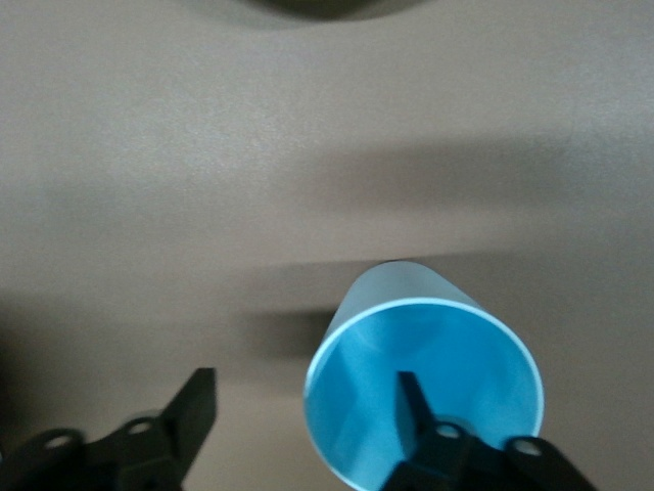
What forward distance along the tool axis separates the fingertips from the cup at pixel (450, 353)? About 31 millimetres, forward only.
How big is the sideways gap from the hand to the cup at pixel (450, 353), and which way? That's 69 millimetres to the right.
